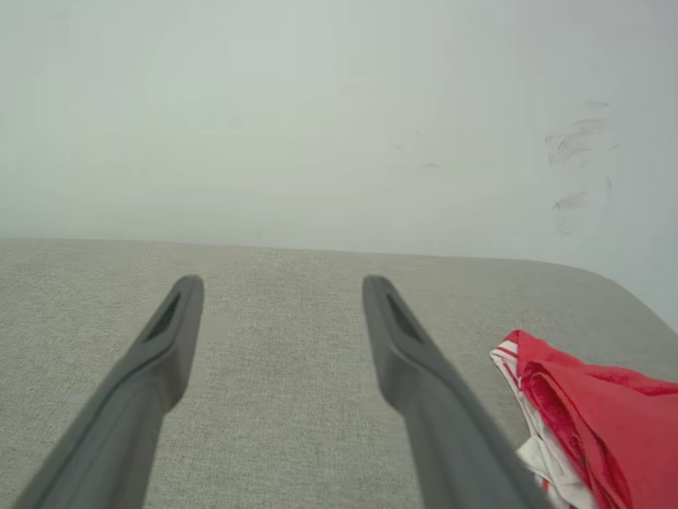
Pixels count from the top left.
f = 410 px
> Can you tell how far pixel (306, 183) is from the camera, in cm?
64.9 centimeters
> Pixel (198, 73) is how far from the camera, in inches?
22.5 inches
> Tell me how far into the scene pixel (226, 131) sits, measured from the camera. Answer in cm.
60.9 centimeters
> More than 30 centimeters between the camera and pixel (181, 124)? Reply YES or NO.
YES
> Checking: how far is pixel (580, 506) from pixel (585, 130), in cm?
53.2 centimeters
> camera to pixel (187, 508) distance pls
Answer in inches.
8.7 inches
